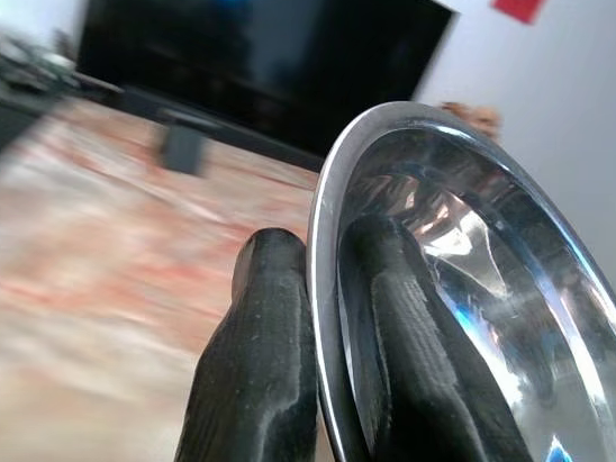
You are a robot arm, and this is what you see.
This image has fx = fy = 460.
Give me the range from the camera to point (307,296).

0.074 m

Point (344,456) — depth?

0.062 m

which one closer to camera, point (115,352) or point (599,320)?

point (599,320)

